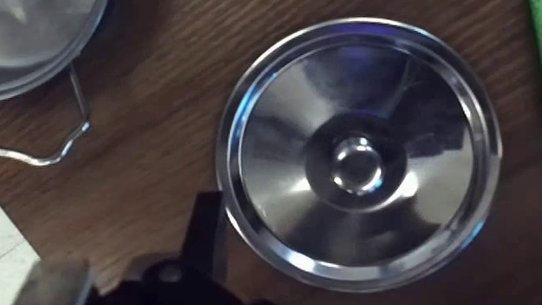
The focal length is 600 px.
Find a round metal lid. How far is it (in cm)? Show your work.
Pixel: (360, 143)
Endpoints: (220, 131), (497, 177)
Span in pixels = sqrt((497 - 220)^2 + (177 - 131)^2) = 281 px
Actual span ≈ 9.5 cm
Depth = focal length * actual span / span in pixels = 600 * 9.5 / 281 = 20.3 cm
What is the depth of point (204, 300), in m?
0.105
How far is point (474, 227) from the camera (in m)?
0.204
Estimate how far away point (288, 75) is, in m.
0.201
